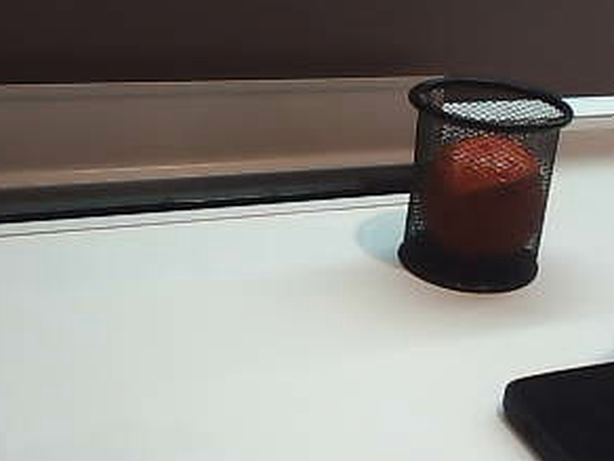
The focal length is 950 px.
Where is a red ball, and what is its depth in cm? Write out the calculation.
Position in the image: (482, 186)
Endpoints: (423, 200), (543, 192)
Span in pixels = √((543 - 423)² + (200 - 192)²) = 120 px
Physical span ≈ 6.7 cm
Distance from the camera = focal length · physical span / span in pixels = 950 · 6.7 / 120 = 53.0 cm
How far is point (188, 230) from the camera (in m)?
0.575
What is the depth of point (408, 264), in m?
0.554
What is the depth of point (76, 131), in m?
0.639
